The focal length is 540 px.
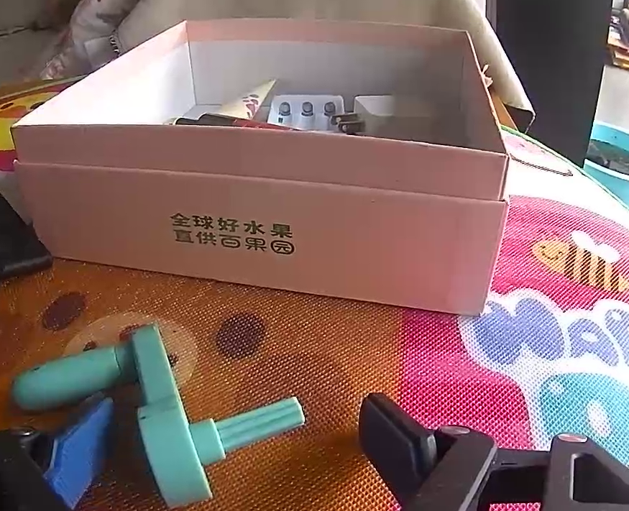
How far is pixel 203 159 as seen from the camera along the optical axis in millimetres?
186

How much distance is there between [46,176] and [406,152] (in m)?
0.143

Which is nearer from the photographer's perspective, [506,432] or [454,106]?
[506,432]

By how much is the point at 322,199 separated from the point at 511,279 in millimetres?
94

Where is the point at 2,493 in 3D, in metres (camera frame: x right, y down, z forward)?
(-0.045, 0.035, 0.064)

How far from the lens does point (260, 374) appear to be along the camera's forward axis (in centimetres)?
17.9

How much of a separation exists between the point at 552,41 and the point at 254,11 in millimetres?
684

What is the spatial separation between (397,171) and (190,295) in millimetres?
96

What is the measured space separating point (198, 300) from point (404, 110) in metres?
0.165

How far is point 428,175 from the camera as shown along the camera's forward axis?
0.572 ft

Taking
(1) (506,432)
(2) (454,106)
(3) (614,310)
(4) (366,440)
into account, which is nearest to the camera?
(4) (366,440)

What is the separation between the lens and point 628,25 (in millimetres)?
2602

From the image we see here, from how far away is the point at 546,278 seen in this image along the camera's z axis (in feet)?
0.726

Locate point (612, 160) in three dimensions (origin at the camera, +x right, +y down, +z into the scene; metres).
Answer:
(0.840, -0.266, 1.322)

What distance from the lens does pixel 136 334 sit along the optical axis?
0.164m

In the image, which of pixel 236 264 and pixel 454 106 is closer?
pixel 236 264

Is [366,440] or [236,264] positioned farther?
[236,264]

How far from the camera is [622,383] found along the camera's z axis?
0.569 feet

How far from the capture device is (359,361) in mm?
186

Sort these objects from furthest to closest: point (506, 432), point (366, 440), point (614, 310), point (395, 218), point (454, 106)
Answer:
point (454, 106), point (614, 310), point (395, 218), point (506, 432), point (366, 440)

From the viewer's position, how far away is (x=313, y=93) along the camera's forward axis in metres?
0.358

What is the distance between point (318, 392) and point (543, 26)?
94.2cm

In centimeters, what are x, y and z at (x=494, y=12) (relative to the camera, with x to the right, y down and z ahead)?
(33.2, -42.9, 85.2)
